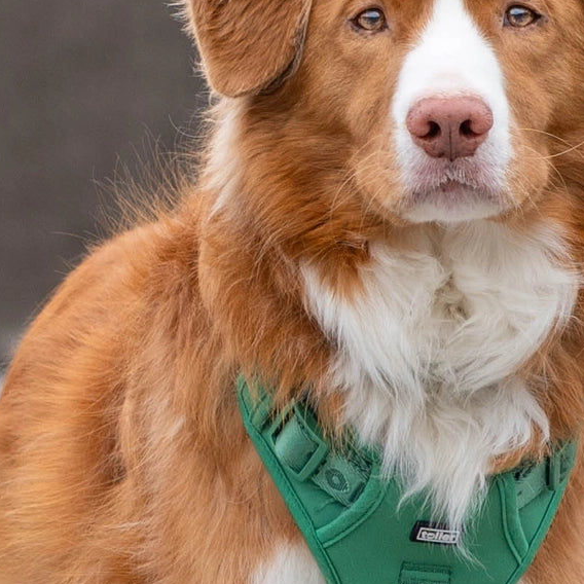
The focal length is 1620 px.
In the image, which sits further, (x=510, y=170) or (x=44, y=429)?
(x=44, y=429)

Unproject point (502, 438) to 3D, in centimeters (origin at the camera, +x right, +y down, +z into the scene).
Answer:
(40, 28, 307)

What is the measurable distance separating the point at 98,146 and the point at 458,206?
13937 millimetres

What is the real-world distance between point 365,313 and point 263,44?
588 mm

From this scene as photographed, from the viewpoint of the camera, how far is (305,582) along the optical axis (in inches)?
118

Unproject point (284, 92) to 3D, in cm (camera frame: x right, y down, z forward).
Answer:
(-2, -40, 329)

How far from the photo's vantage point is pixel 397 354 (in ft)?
10.1

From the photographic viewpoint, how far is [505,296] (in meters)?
3.17

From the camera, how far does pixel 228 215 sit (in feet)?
10.6

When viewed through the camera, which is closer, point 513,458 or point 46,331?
point 513,458

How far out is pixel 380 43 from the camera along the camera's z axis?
10.3ft

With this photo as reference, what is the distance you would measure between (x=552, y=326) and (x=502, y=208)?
296mm

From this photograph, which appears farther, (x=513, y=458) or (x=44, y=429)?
(x=44, y=429)

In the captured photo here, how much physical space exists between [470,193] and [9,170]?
46.1 ft

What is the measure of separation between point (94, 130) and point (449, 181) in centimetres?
1403

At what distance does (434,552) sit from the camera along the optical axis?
301 centimetres

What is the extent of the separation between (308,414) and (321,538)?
0.81ft

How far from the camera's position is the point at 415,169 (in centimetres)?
298

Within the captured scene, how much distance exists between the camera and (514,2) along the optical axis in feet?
10.4

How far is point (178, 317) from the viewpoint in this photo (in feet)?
10.9

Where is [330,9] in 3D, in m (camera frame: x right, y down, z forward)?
(0.08, -0.56, 3.24)
